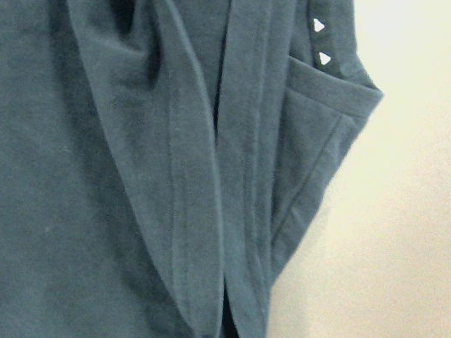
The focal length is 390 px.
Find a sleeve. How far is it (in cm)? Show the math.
Pixel: (331, 96)
Endpoints: (281, 114), (365, 125)
Apparent span = √((365 − 281)² + (125 − 114)²) = 85 px
Actual span ≈ 4.5 cm
Distance from the camera = focal length × actual span / apparent span = 390 × 4.5 / 85 = 20.6 cm
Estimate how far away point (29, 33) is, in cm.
19.6
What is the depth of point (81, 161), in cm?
19.1
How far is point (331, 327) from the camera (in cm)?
20.4
